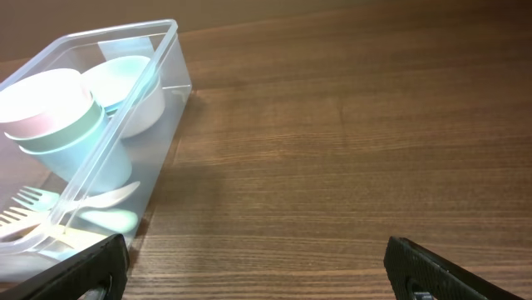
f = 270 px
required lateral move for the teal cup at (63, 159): left
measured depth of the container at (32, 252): 17 cm
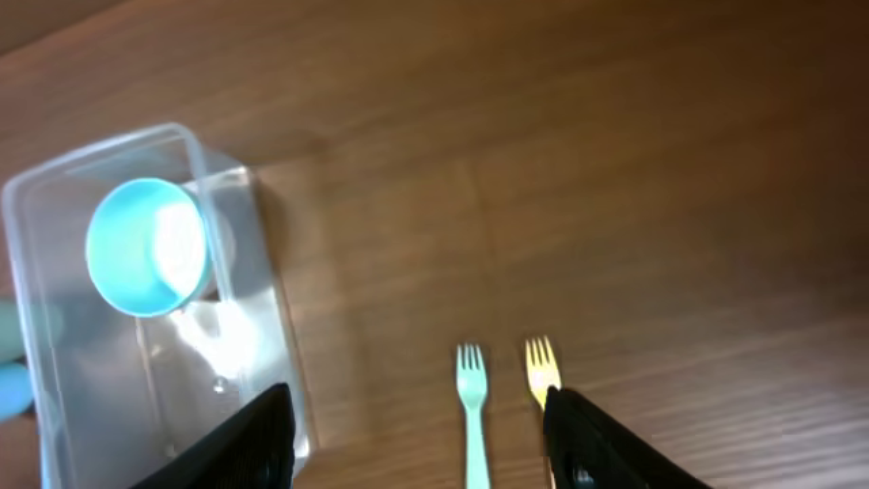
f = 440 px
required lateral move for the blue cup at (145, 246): left
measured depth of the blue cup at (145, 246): 42 cm
